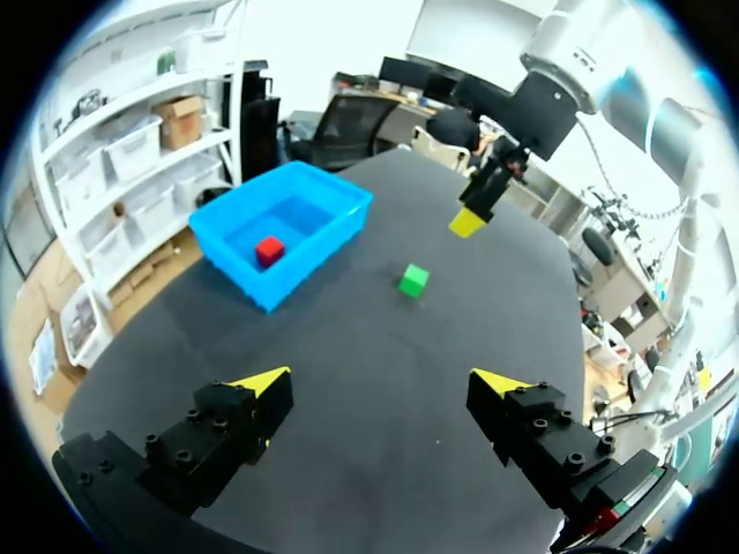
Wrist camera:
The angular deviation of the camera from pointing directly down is 43°.
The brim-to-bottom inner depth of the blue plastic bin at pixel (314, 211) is 68 mm.
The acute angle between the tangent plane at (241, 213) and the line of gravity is 5°.
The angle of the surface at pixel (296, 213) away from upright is 88°.
